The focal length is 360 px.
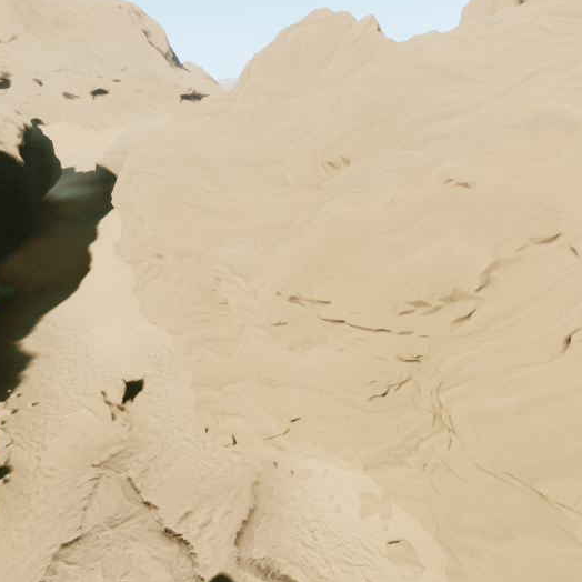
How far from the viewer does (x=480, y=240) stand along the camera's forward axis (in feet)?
34.2

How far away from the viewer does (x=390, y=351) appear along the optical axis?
13.3 meters

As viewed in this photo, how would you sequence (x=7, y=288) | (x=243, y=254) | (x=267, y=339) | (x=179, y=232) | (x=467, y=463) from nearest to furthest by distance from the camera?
(x=467, y=463) → (x=267, y=339) → (x=243, y=254) → (x=179, y=232) → (x=7, y=288)

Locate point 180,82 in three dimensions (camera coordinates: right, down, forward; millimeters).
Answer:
(-19764, -37006, 65414)

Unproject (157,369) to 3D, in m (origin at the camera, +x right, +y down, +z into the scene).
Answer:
(-7.97, 4.70, 20.90)

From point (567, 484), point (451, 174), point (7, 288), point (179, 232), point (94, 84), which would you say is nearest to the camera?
point (567, 484)

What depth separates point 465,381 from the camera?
9681 millimetres

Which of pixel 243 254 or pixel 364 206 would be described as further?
pixel 243 254

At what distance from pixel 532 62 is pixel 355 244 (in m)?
8.99

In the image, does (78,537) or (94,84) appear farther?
(94,84)

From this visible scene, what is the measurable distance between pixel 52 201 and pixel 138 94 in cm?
3462

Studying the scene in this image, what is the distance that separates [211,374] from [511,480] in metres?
13.9

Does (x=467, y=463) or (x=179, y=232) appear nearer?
(x=467, y=463)

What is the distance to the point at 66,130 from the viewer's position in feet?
201

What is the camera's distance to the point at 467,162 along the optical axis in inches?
430

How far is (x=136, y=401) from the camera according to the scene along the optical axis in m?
18.6

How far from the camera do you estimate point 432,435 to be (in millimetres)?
11179

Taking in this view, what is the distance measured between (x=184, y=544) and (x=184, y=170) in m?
18.7

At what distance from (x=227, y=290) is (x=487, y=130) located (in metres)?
12.1

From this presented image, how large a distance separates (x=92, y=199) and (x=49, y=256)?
47.1 ft

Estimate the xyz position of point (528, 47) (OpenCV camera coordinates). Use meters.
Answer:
(12.26, -12.56, 19.11)

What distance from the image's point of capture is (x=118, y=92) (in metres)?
64.0

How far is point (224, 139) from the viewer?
71.6 ft
